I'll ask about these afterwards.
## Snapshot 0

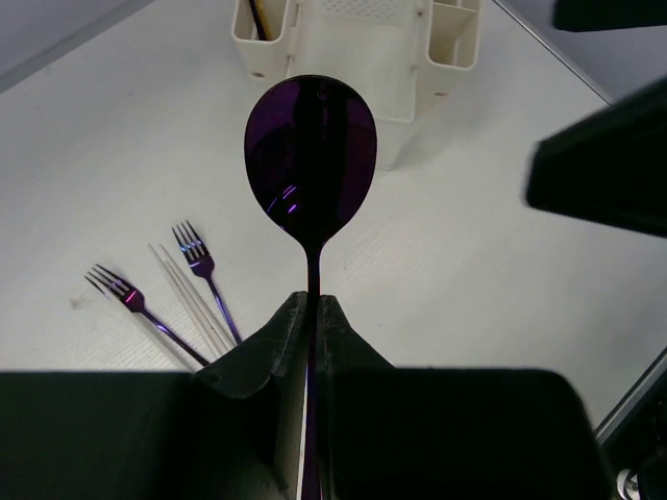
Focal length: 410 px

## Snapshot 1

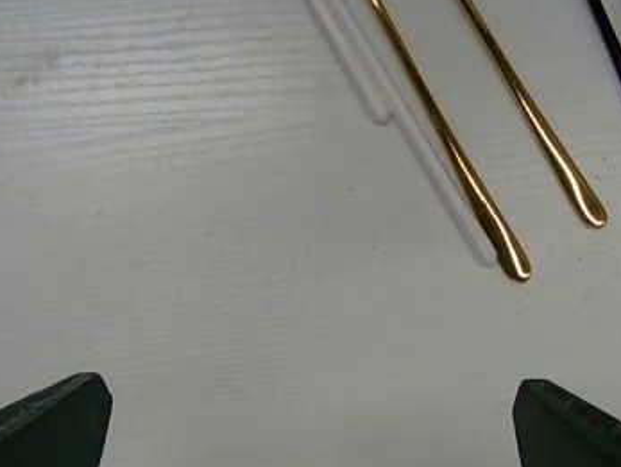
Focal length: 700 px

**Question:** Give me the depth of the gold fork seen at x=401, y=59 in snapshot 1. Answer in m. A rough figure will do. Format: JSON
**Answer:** {"value_m": 0.29}

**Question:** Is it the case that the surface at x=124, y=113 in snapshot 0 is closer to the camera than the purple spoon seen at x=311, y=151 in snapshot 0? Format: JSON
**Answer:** {"value": false}

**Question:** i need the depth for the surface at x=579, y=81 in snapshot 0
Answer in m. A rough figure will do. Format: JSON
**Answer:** {"value_m": 0.50}

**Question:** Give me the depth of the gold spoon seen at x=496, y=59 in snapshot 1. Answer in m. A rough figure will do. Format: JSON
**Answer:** {"value_m": 0.29}

